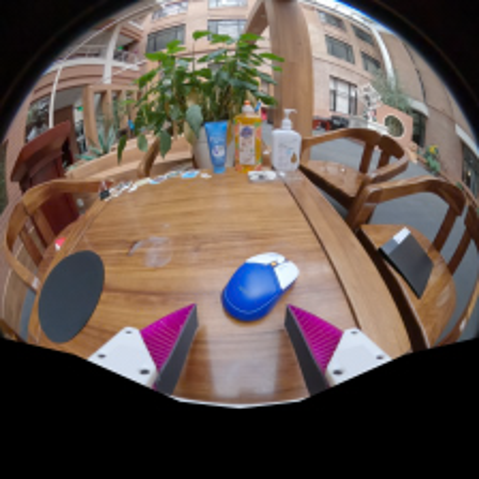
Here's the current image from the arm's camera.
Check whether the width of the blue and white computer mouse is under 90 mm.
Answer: yes
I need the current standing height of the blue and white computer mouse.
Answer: 41 mm
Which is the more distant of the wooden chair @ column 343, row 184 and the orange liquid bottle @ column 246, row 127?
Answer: the wooden chair
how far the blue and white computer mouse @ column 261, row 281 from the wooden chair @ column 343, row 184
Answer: 913 mm
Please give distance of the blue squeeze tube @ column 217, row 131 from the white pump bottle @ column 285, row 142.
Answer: 199 mm
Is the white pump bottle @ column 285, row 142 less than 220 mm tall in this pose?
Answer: yes
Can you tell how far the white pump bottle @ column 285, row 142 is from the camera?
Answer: 479 mm
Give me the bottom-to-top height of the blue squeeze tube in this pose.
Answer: 150 mm
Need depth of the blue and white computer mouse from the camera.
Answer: 196 mm
